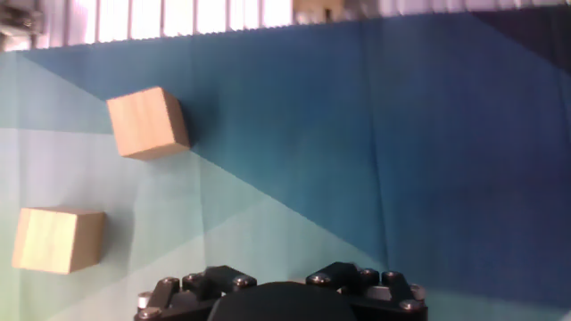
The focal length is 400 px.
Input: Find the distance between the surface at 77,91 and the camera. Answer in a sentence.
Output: The estimated depth of the surface at 77,91 from the camera is 48.4 cm.
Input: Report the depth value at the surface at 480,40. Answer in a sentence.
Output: The range from the camera to the surface at 480,40 is 47.4 cm.
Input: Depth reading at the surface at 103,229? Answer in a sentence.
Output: The camera sees the surface at 103,229 at a depth of 46.7 cm.
